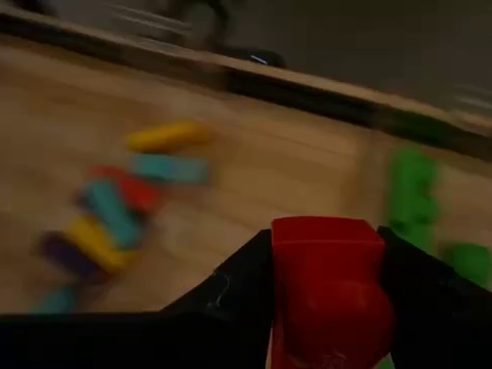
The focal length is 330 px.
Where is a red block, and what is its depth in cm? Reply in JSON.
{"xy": [334, 317], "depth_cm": 7.8}
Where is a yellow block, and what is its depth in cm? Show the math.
Pixel: (161, 138)
Endpoints: (127, 145), (207, 129)
Apparent span = sqrt((207 - 127)^2 + (145 - 129)^2) = 82 px
True span: about 8.2 cm
Distance from the camera = focal length * true span / apparent span = 330 * 8.2 / 82 = 33.0 cm
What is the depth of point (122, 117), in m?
0.380
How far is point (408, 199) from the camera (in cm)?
26.8
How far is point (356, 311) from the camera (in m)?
0.078
